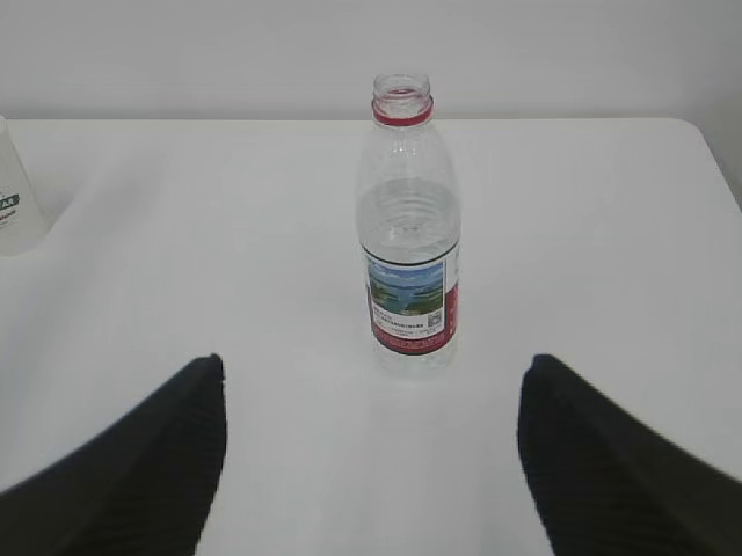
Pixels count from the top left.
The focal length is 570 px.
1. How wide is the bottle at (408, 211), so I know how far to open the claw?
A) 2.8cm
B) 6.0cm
B
